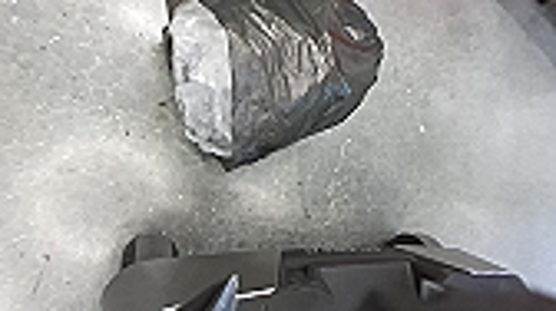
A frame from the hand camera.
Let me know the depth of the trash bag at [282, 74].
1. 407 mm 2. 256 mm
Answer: 1.
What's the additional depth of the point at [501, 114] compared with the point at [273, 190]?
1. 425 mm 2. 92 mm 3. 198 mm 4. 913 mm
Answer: 1.
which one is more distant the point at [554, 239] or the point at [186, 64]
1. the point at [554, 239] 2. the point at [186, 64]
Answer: 1.
